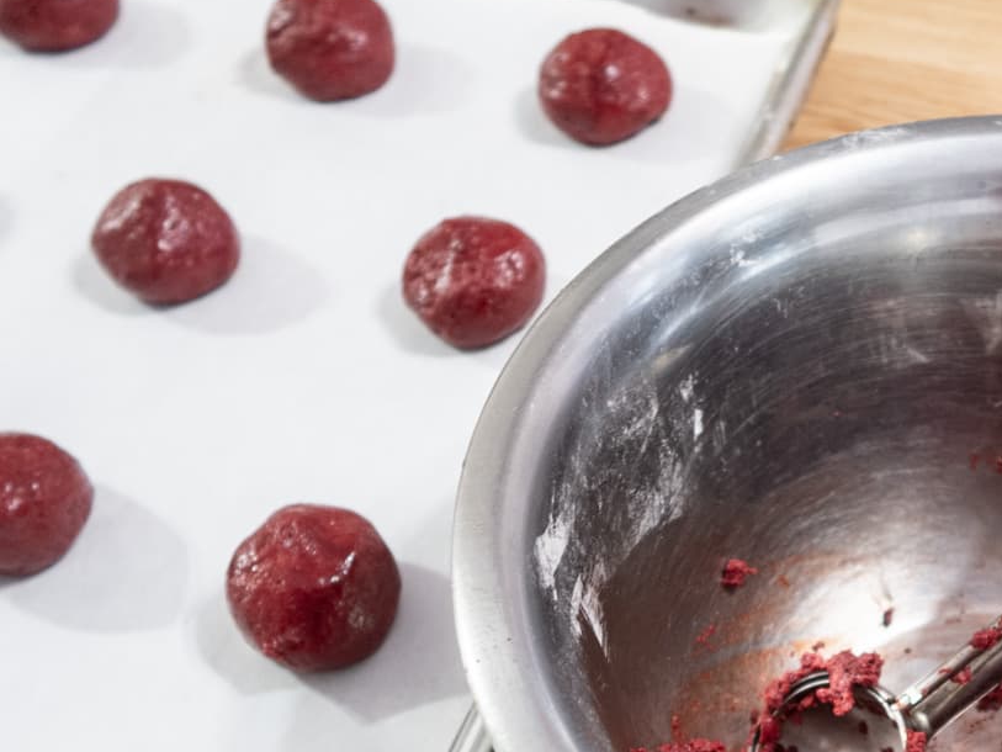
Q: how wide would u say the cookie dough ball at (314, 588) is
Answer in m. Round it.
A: 0.04 metres.
